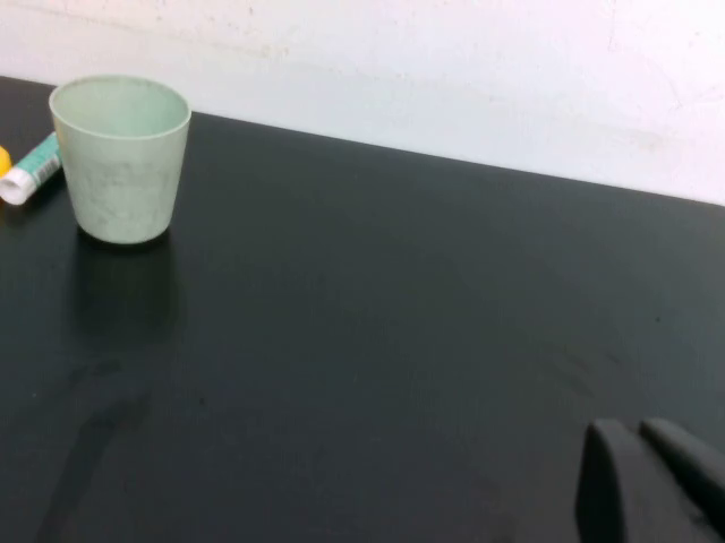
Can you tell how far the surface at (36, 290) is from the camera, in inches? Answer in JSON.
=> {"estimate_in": 16.1}
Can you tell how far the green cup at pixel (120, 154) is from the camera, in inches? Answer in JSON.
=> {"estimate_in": 15.7}
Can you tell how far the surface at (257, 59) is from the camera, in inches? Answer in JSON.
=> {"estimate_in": 23.5}
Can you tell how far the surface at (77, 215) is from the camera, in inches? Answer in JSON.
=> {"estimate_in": 17.8}
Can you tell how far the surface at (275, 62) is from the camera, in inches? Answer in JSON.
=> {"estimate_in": 23.6}
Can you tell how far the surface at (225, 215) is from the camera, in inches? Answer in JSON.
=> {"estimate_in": 19.9}
